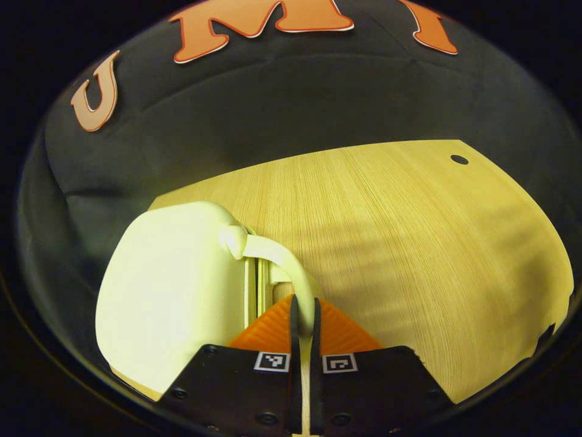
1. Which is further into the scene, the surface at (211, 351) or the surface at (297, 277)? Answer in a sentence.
Of the surface at (211, 351) and the surface at (297, 277), the more distant from the viewpoint is the surface at (297, 277).
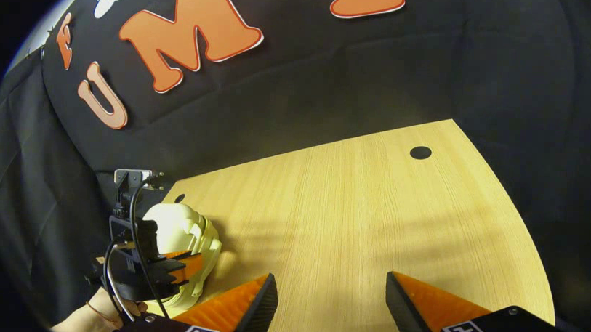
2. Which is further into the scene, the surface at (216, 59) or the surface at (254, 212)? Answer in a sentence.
Of the surface at (216, 59) and the surface at (254, 212), the more distant from the viewpoint is the surface at (254, 212).
